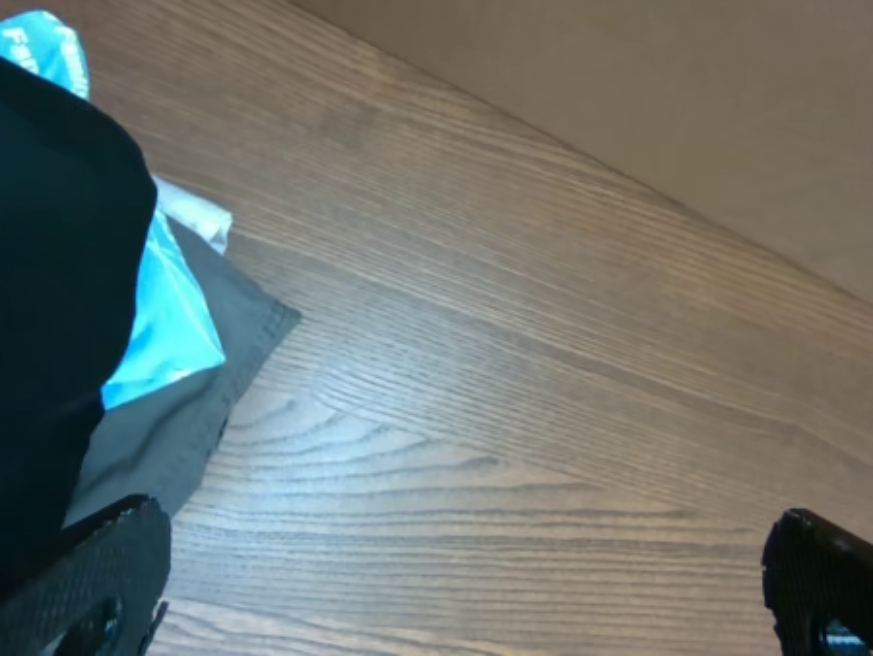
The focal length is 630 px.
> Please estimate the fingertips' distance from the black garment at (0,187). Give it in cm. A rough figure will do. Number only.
23
